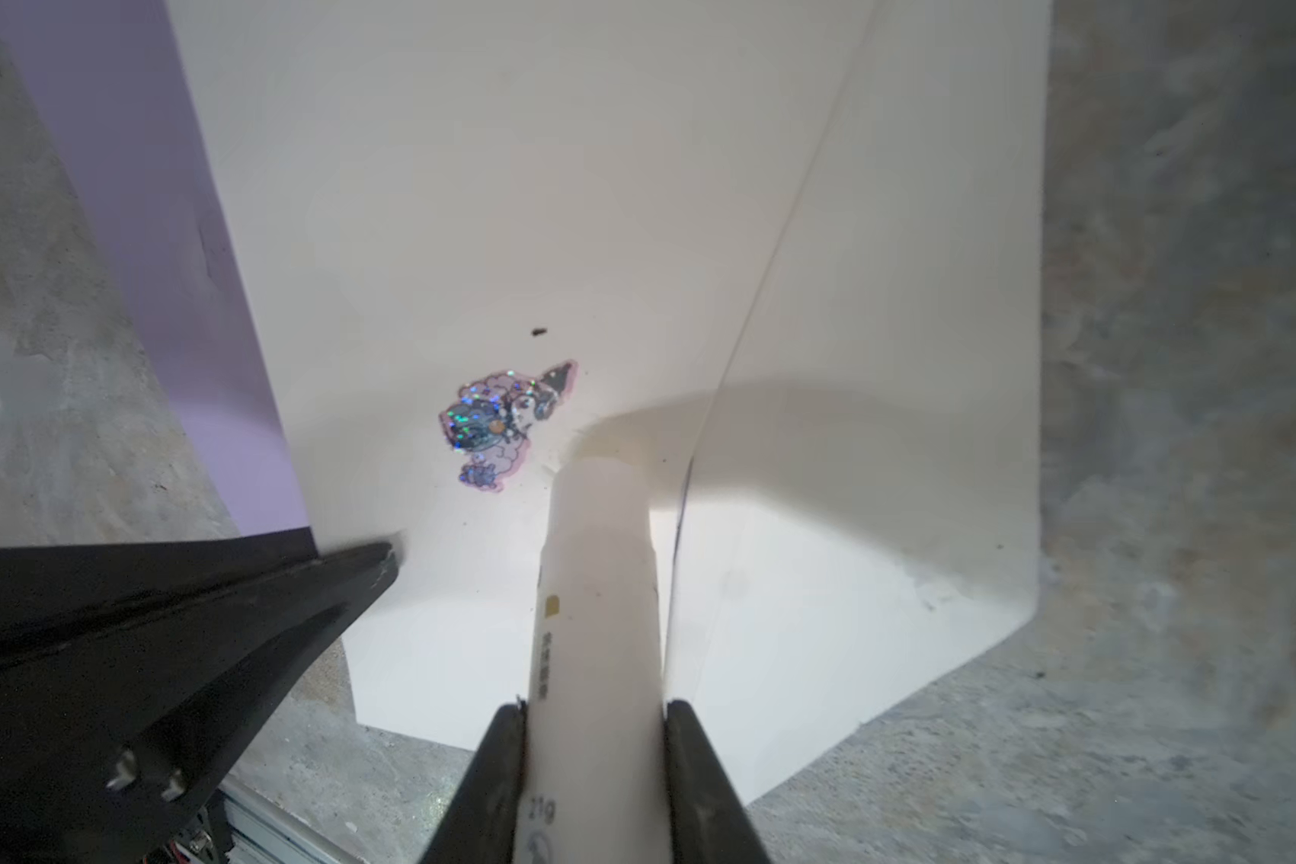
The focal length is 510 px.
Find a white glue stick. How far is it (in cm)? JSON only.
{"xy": [595, 795], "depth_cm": 7.2}
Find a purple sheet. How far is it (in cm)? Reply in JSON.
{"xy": [77, 8], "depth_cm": 16.7}
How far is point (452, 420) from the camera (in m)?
0.132
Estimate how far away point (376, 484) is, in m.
0.139
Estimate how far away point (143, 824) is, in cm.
10.9
